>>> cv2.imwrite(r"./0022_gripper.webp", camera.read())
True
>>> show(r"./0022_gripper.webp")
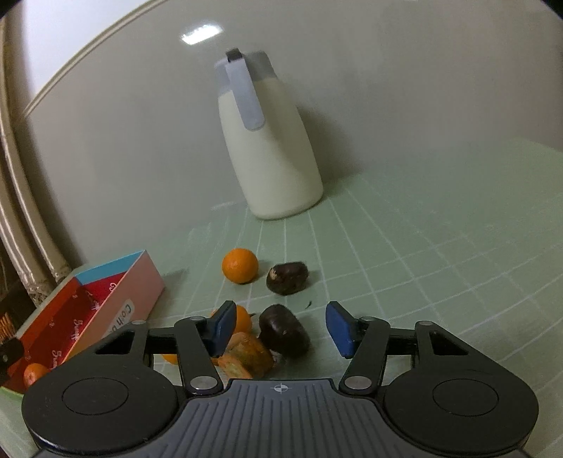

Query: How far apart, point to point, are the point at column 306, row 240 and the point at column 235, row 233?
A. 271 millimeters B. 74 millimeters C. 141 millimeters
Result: C
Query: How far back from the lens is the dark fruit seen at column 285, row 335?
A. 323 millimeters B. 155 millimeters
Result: B
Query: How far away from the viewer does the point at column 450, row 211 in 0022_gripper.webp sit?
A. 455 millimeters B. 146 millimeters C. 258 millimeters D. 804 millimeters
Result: C
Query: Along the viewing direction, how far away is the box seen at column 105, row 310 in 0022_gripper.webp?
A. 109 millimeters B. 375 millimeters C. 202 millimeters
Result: C
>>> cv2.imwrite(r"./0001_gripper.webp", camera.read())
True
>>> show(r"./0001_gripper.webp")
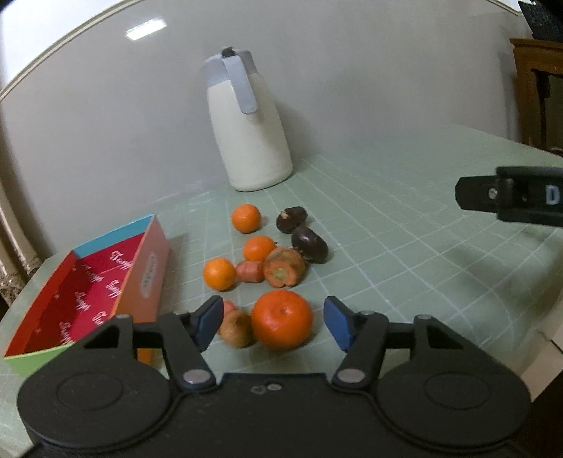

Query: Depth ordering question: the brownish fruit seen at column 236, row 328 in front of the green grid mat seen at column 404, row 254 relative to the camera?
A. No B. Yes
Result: B
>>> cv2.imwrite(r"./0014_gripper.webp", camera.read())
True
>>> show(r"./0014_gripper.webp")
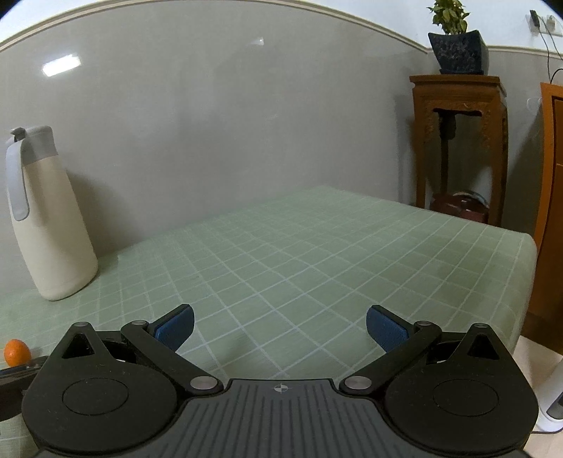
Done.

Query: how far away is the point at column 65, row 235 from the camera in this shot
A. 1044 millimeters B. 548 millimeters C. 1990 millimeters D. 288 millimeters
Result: D
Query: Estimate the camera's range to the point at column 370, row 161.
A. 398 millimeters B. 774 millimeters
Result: B
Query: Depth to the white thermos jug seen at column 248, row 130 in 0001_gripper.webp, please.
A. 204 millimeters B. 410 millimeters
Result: B
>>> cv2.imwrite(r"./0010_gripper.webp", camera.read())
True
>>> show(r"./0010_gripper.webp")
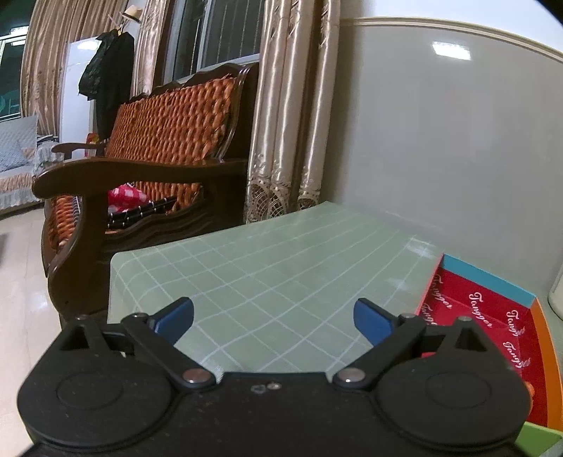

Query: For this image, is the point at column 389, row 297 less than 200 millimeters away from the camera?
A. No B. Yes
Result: A
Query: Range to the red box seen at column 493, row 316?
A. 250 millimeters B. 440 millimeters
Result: A
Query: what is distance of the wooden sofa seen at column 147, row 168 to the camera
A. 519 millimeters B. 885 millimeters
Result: A
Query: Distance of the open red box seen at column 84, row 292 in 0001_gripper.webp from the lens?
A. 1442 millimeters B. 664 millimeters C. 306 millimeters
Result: C
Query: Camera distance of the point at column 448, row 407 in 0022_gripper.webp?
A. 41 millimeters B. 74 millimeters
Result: A
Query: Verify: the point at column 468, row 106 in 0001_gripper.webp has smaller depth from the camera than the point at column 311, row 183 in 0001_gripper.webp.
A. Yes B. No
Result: B
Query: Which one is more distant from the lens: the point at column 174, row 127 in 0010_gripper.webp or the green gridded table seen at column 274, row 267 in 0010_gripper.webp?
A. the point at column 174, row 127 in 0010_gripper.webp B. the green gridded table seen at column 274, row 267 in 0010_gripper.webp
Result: A
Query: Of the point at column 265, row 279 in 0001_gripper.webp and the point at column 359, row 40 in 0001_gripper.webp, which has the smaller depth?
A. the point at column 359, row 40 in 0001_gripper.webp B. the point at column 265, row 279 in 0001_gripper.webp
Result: B
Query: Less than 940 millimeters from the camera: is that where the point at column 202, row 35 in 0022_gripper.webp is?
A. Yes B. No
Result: A
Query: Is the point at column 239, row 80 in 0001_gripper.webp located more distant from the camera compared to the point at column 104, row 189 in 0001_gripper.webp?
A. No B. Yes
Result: A
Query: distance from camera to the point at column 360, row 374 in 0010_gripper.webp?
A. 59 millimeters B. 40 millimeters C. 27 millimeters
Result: A
